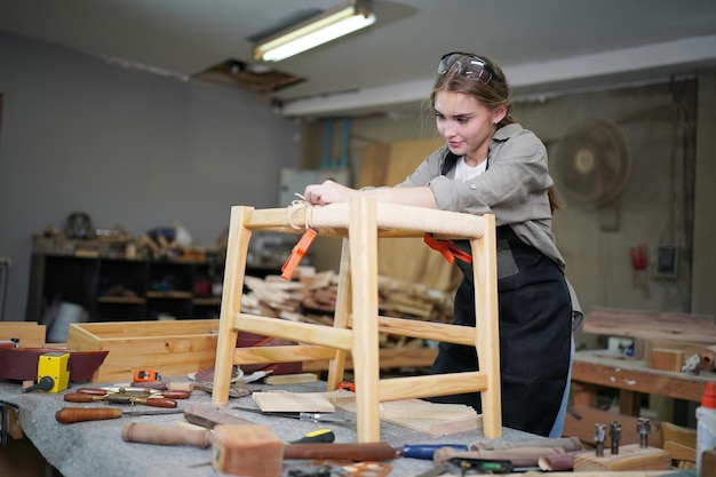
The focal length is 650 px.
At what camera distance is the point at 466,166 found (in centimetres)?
200

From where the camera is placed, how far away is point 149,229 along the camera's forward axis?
7758 mm

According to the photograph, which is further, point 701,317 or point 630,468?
point 701,317

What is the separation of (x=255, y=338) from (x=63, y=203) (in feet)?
18.6

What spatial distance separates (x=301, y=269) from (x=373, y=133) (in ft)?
11.8

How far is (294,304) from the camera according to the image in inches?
202

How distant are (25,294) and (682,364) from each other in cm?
628

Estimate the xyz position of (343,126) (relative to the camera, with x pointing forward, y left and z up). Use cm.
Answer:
(880, 19, 153)

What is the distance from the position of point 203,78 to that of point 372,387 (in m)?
7.50

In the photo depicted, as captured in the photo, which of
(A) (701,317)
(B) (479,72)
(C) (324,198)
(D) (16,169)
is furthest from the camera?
(D) (16,169)

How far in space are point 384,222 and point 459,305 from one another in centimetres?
79

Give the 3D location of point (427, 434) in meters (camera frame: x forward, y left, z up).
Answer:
(1.54, -0.16, -0.47)

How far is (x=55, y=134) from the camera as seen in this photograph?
23.2 ft

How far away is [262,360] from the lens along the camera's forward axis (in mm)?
1830

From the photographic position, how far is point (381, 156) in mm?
8148

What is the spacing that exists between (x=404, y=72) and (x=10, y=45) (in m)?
4.16

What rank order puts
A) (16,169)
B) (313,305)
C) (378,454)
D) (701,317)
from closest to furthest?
1. (378,454)
2. (701,317)
3. (313,305)
4. (16,169)

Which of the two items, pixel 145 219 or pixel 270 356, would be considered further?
pixel 145 219

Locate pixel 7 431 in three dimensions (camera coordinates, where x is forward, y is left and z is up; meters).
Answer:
(1.71, 0.93, -0.51)

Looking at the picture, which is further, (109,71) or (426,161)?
(109,71)

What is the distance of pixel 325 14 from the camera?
17.7 feet

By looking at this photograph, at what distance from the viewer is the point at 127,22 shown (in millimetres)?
6047

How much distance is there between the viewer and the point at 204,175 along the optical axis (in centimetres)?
828
